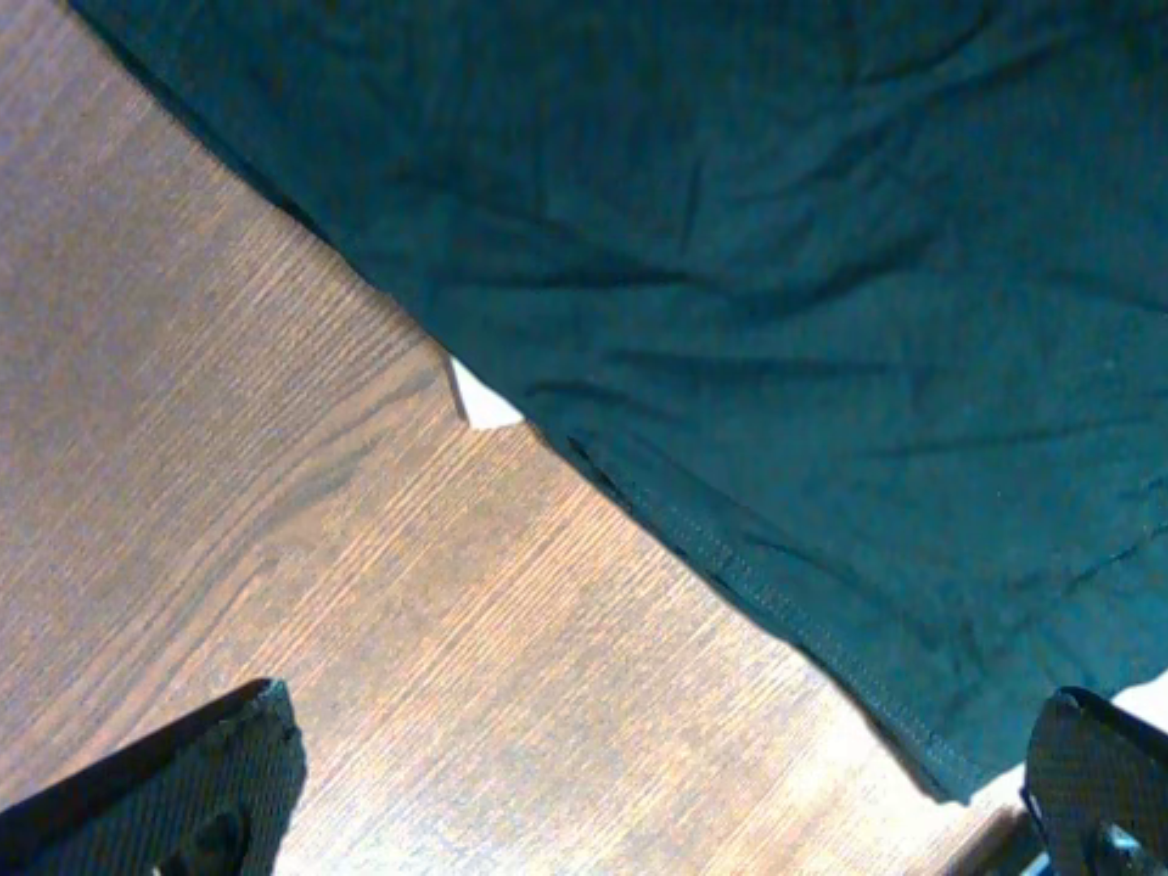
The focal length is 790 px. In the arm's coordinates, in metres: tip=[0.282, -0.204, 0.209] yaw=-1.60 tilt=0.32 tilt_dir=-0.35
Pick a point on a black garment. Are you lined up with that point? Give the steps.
Black garment: at (945, 283)
Going straight down, the gripper lands at: (611, 458)
Offset right in the picture ~ 0.130 m
Offset up in the picture ~ 0.067 m
Picture right, in the arm's axes = (cos(yaw), sin(yaw)) = (cos(-1.60), sin(-1.60)) = (-0.029, -1.000)
Picture up, in the arm's axes = (-sin(yaw), cos(yaw)) = (1.000, -0.029)
Move = offset right * picture right + offset up * picture up = 0.130 * (-0.029, -1.000) + 0.067 * (1.000, -0.029) = (0.063, -0.132) m
New position = tip + move = (0.282, -0.204) + (0.063, -0.132) = (0.345, -0.336) m
Length of the move = sqrt(0.063**2 + (-0.132)**2) = 0.146 m
Lined up (within 0.02 m)? 0.146 >= 0.02, so no
